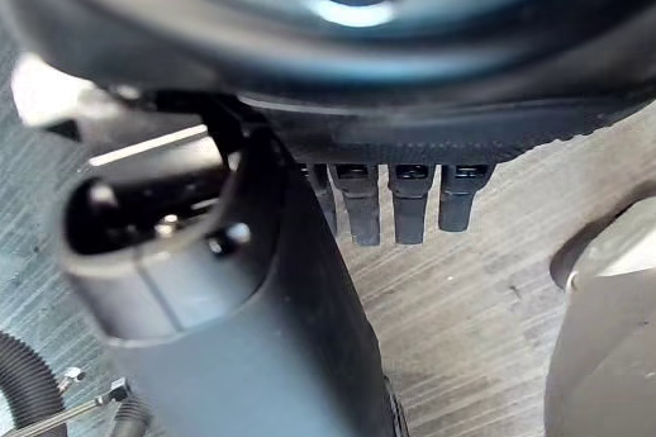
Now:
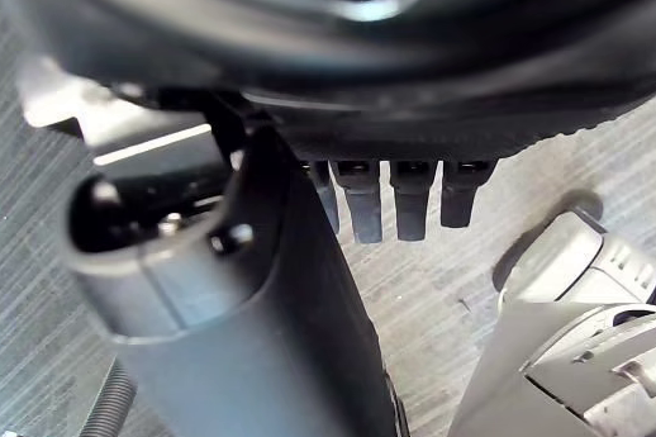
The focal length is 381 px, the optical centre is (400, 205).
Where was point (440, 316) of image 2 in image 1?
[488, 301]
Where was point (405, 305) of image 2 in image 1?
[454, 287]
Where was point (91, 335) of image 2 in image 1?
hidden
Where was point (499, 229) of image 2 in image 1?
[562, 217]
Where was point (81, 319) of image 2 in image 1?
hidden
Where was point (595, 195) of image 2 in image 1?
out of view
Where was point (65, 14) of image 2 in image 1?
on the gripper
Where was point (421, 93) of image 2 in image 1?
on the gripper
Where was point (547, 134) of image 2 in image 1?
on the gripper
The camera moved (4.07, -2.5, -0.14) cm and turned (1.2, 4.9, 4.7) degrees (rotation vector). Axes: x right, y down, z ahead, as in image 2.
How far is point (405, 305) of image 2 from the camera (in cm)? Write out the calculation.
Same point in image 1: (454, 287)
Lens distortion: small
Corrected for the turn = (454, 287) rotated by (-1.2, -4.9, -4.7) degrees = (428, 291)
Shift in x = 428 − 405 = 23 px
Pixels from centre = 428 − 400 = 28 px
Depth = (focal length × move right − pixels from centre × move ahead) / shift = (381 × 4.07 − 28 × (-0.14)) / 23 = (1550.67 − (-3.92)) / 23 = 1554.59 / 23 = 67.6 cm
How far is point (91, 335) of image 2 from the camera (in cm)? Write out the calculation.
Same point in image 1: hidden, so can't triangulate
Depth ≈ 88.4 cm
